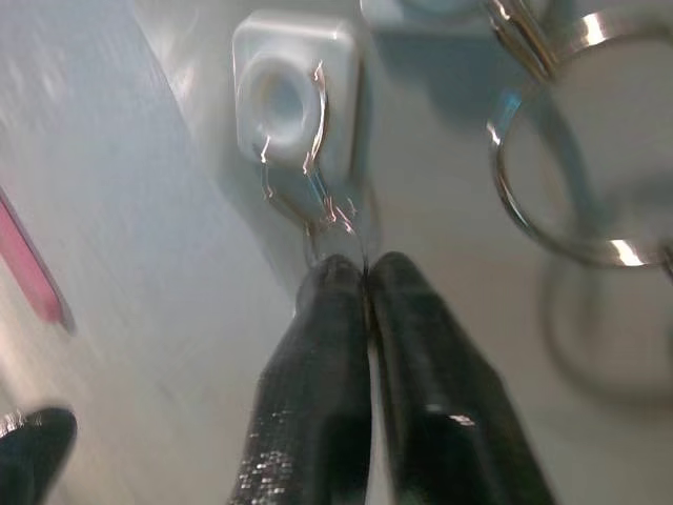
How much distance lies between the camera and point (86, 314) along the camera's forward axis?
1.263ft

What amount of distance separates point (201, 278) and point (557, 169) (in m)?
0.17

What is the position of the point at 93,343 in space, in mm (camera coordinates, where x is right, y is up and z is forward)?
(-232, -91, 404)

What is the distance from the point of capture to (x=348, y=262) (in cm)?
8.9

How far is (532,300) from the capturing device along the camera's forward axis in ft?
0.32

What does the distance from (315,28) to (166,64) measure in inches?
2.90

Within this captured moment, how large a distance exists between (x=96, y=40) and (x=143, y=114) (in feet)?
0.12

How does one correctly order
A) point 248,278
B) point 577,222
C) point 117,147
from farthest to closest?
point 117,147, point 248,278, point 577,222

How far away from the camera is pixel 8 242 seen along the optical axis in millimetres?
461

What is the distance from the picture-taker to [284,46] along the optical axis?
0.349 ft

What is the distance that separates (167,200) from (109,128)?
0.05 meters

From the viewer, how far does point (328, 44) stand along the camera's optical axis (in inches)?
3.81

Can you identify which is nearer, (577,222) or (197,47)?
(577,222)

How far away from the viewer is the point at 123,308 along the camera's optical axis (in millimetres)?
309

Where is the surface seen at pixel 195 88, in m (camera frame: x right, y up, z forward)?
(-0.048, 0.053, 0.142)

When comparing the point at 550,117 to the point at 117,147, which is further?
the point at 117,147

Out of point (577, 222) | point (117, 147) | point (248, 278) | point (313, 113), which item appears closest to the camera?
point (577, 222)

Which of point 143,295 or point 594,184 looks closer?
point 594,184

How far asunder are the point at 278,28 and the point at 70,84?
0.17 metres

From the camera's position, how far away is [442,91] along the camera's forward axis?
0.290 feet

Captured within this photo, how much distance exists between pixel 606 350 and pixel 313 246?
8.5 cm

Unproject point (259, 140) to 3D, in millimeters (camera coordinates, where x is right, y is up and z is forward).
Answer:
(-23, 32, 126)

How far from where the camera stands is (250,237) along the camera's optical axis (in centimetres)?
16.2
